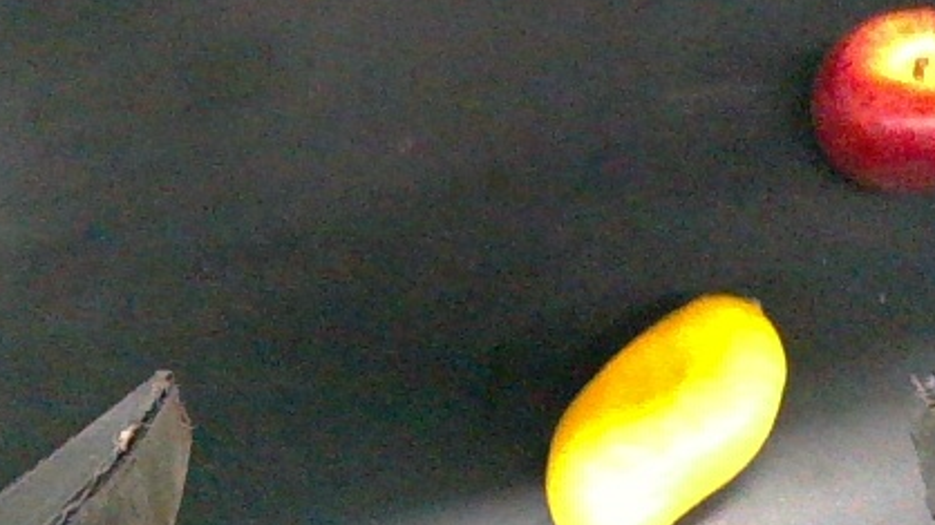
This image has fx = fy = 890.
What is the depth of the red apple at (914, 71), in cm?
39.8
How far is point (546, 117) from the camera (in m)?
0.47
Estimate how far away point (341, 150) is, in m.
0.49
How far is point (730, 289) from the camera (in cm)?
40.9
